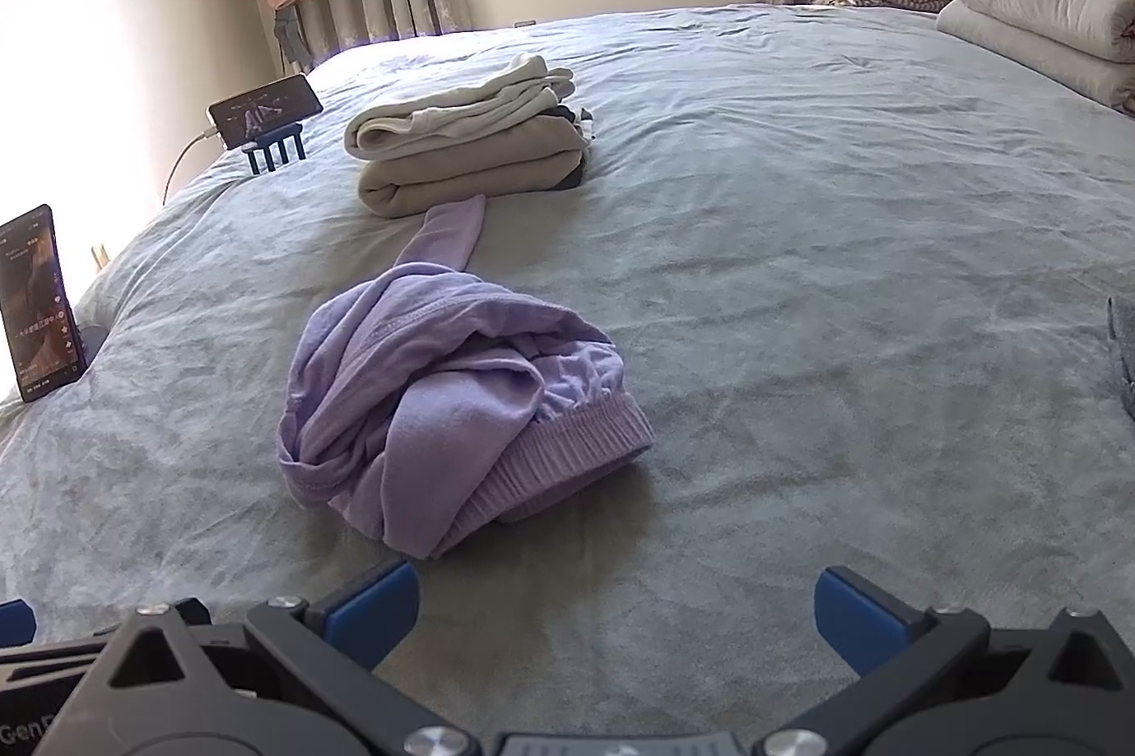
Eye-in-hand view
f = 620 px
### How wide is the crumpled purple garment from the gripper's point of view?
About 5.4 inches.

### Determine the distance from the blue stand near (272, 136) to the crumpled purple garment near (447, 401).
My estimate is 27.7 inches.

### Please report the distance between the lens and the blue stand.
About 26.2 inches from the camera.

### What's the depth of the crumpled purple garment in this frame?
I'd estimate 8.7 inches.

